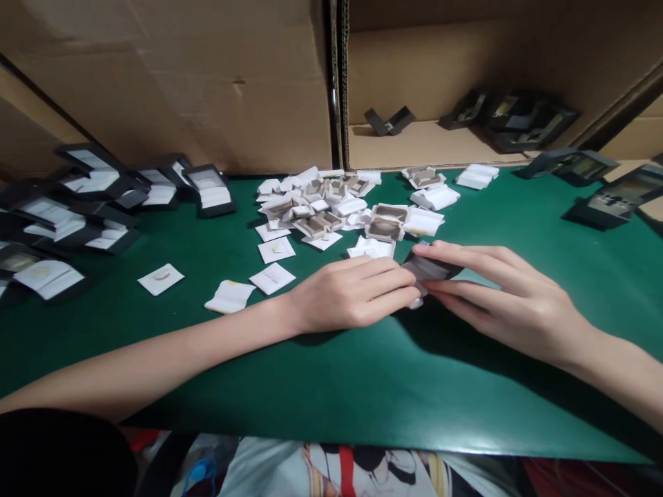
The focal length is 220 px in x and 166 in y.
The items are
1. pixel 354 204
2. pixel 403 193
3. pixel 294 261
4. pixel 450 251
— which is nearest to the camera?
pixel 450 251

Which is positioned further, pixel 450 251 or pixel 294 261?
pixel 294 261

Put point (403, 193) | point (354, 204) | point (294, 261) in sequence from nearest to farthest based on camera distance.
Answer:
point (294, 261) → point (354, 204) → point (403, 193)

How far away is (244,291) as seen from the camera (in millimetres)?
244

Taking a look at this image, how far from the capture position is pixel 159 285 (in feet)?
0.84

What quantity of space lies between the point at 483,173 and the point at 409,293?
1.051 feet

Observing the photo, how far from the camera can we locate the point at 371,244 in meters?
0.28

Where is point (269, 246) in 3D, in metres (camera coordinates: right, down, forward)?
(-0.082, -0.003, 0.283)

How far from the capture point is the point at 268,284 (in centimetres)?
24.6

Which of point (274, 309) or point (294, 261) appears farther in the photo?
point (294, 261)

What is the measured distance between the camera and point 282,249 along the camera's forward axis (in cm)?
27.9

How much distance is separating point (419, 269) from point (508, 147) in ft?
1.22

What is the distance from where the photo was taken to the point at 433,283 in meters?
0.20

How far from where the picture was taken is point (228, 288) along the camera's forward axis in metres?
0.25

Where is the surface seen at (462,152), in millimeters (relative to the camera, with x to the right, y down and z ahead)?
(733, -714, 1233)

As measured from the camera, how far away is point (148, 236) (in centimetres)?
31.4

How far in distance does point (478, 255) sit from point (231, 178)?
1.338ft

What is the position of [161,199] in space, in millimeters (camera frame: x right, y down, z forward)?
(-265, -101, 335)

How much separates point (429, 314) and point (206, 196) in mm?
359

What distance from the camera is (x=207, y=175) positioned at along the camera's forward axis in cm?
31.5

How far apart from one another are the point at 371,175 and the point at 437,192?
117 mm

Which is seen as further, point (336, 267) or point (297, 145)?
point (297, 145)

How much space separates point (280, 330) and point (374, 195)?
276 millimetres
